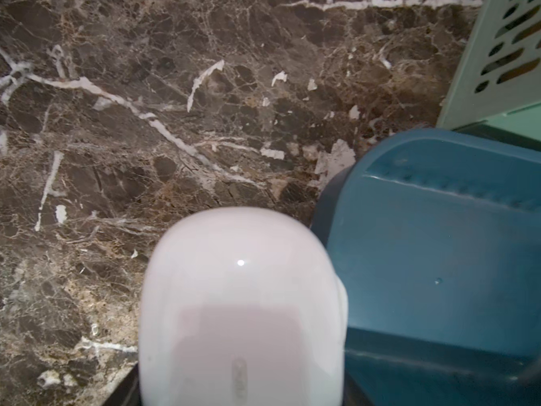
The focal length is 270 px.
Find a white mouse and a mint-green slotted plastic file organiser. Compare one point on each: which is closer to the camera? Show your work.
White mouse: pixel (245, 307), depth ≈ 7.4 cm
Mint-green slotted plastic file organiser: pixel (529, 86), depth ≈ 14.7 cm
Comparison: 7.4 < 14.7
Answer: white mouse
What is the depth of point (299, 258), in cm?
7.7
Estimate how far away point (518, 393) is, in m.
0.213
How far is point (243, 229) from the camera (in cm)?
7.8
